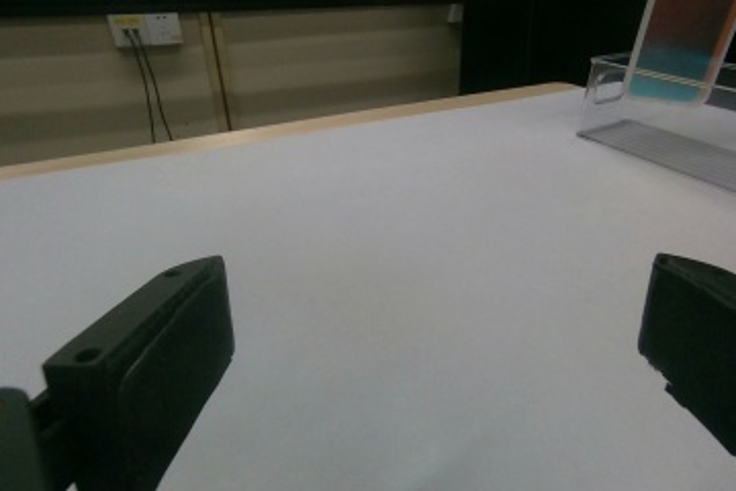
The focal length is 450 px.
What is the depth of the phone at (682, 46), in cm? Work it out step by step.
Real span ≈ 7.3 cm
Edge pixels: (638, 33), (722, 59)
Span in pixels = sqrt((722 - 638)^2 + (59 - 33)^2) = 88 px
Depth = focal length * real span / span in pixels = 450 * 7.3 / 88 = 37.3 cm
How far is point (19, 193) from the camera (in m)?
0.32
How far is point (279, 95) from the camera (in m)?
1.54
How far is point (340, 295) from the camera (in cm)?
23.6
